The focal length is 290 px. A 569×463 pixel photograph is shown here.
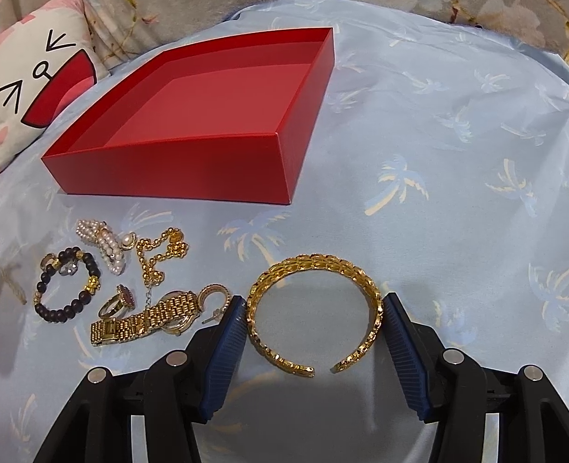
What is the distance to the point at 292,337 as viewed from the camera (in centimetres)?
12.0

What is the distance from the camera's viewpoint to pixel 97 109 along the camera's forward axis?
247 millimetres

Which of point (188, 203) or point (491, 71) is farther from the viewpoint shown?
point (491, 71)

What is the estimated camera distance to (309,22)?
0.323 meters

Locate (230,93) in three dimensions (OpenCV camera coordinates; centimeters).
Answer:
(-6.1, -14.9, 28.5)

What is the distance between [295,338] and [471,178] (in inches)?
6.00

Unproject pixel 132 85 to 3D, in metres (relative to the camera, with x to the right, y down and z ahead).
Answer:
(-0.195, -0.179, 0.290)

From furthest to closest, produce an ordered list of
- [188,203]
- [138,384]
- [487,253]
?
1. [188,203]
2. [487,253]
3. [138,384]

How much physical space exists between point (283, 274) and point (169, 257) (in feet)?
0.230

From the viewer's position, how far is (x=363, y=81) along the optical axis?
0.848 feet

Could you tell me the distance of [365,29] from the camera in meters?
0.294

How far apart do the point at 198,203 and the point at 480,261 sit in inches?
6.79

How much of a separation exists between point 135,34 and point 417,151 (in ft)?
1.996

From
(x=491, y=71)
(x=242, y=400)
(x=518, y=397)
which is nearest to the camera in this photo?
(x=518, y=397)

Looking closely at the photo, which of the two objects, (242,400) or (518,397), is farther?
(242,400)

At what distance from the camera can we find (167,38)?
0.448 meters

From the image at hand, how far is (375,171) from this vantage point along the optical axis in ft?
0.585

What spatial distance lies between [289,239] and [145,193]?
118 mm

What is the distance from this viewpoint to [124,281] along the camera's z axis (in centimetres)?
15.3

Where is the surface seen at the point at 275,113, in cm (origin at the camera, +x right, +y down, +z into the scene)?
(-1.0, -10.4, 24.0)

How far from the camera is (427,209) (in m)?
0.152

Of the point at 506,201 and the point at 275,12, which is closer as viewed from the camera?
the point at 506,201

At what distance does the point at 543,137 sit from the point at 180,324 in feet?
1.058
